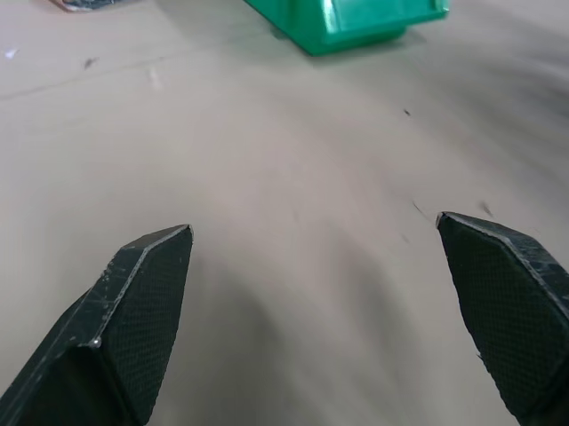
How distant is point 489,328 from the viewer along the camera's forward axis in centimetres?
7.6

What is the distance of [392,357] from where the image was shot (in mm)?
112

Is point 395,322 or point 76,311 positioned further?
point 395,322

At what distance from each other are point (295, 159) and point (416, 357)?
0.102 m

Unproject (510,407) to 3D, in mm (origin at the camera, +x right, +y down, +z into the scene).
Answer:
(44, 38, 67)

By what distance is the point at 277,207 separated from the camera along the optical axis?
152 millimetres

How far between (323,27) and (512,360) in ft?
0.711

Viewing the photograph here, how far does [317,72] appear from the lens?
0.230m

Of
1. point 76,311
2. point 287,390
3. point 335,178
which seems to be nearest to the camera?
point 76,311

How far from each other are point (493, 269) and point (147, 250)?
0.074 metres

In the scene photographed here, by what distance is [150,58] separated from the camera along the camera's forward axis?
222 mm

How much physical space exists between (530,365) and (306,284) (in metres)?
0.075

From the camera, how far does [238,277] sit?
0.126 meters

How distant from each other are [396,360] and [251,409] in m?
0.048

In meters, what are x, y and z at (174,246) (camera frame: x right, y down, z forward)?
(-0.027, 0.008, 0.084)

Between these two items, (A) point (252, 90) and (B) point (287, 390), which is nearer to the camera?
(B) point (287, 390)

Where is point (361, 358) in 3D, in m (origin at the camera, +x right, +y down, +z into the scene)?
(0.024, 0.047, 0.112)

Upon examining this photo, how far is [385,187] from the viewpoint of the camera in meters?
0.166

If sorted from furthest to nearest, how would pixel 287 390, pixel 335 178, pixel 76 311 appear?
1. pixel 335 178
2. pixel 287 390
3. pixel 76 311

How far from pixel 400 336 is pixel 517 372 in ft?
0.168

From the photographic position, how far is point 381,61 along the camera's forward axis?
249 mm

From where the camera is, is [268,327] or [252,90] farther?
[252,90]

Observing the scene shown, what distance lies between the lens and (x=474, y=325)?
0.267 feet
